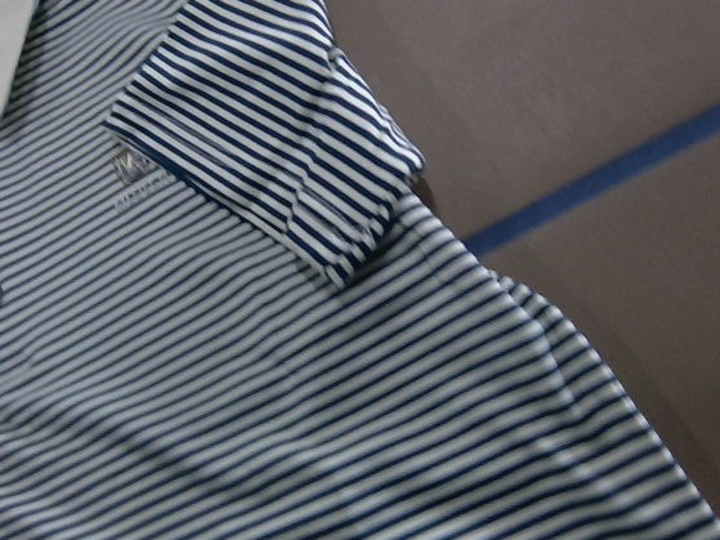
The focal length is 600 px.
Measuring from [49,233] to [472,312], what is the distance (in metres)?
0.22

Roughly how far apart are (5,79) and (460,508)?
0.32 metres

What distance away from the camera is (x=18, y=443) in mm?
273

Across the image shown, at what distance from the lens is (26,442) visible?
0.894 ft

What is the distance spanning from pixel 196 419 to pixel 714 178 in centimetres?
21.9

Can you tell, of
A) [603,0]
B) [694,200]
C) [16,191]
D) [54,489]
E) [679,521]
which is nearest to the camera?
[679,521]

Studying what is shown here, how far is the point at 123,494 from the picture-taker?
0.825 ft

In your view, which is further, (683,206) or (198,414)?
(198,414)

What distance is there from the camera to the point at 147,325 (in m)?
0.27

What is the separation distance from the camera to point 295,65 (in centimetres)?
25.3

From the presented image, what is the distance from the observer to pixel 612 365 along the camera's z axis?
207mm

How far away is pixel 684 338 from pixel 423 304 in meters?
0.09

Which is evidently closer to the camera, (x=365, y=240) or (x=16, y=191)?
(x=365, y=240)

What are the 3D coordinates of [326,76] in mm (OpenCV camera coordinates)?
(-14, -80, 246)

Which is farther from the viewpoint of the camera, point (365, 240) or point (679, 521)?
point (365, 240)

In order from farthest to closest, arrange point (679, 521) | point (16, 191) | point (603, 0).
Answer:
point (16, 191) > point (603, 0) > point (679, 521)

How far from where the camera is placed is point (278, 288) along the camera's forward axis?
0.25m

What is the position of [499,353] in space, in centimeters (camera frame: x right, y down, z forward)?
(5.0, 3.0, 21.6)

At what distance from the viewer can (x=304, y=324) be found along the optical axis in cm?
24.4

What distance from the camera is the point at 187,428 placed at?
0.25 m

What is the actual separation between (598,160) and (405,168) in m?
0.07

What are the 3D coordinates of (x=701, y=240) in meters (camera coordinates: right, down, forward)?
(0.119, -0.010, 0.208)

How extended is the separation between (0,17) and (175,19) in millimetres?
123
